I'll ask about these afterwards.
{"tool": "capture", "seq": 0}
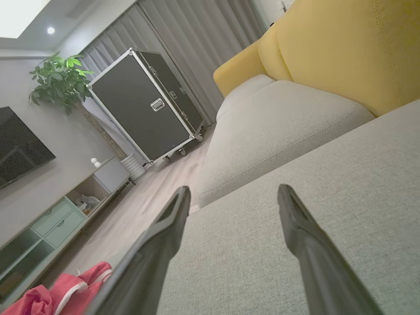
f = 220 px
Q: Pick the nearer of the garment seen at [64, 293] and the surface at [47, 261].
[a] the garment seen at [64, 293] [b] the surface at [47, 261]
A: a
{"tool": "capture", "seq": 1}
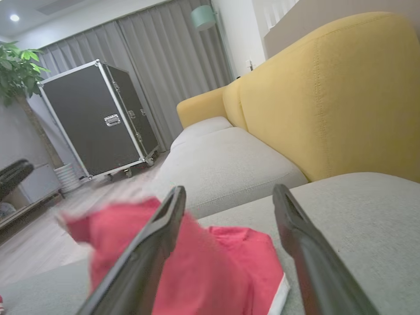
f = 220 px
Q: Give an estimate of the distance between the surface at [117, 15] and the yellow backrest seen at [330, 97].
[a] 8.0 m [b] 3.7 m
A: b
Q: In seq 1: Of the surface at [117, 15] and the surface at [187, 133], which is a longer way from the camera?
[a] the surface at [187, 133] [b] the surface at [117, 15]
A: b
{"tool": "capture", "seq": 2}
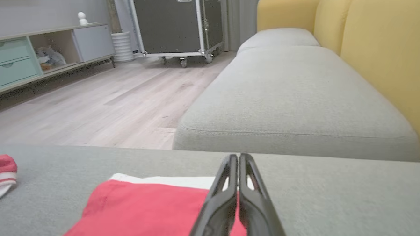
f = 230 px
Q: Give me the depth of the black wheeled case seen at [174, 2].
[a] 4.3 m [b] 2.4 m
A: b
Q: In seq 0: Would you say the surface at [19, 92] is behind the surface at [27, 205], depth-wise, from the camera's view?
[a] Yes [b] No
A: a
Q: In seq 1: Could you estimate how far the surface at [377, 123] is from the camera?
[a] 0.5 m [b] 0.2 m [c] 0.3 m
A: a
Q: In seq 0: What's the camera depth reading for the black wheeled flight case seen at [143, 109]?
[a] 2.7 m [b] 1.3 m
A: a
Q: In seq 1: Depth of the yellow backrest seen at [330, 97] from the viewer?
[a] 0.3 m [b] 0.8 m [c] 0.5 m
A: c
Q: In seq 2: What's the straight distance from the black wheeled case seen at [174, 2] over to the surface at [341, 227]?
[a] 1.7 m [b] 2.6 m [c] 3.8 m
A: b
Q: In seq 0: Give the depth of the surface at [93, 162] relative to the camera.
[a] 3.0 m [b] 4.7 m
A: a
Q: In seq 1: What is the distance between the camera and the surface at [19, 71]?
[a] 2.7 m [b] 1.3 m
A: a
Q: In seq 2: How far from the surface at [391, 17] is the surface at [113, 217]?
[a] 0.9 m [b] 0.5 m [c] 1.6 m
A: a
